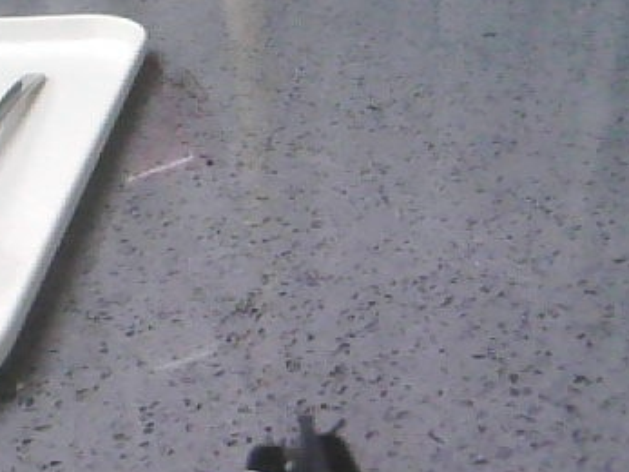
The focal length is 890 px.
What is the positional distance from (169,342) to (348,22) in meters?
0.248

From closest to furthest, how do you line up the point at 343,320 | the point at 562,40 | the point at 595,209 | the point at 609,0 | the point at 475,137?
the point at 343,320
the point at 595,209
the point at 475,137
the point at 562,40
the point at 609,0

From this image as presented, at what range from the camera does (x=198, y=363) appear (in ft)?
0.723

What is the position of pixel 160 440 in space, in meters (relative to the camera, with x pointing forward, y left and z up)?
(0.198, 0.035, -0.046)

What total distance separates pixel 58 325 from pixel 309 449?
0.144 meters

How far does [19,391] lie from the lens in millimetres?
214

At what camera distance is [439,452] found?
19.2cm

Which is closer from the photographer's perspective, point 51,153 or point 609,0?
point 51,153

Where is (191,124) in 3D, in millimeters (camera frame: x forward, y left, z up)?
(342, 47, 43)

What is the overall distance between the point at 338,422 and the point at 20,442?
7.2 centimetres

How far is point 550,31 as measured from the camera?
406 mm

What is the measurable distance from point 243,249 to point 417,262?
0.168 feet

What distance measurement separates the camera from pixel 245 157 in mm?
316

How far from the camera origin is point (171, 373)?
218mm

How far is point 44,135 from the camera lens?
0.334 meters

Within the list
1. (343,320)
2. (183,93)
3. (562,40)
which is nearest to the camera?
(343,320)

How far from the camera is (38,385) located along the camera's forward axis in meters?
0.216

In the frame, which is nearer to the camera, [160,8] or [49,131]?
[49,131]

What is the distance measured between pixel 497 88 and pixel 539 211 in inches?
3.75

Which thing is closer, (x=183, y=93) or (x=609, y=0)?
(x=183, y=93)

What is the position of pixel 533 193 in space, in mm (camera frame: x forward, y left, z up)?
(284, -69, 13)

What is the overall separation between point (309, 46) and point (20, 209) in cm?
16.9

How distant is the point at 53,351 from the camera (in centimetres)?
22.7
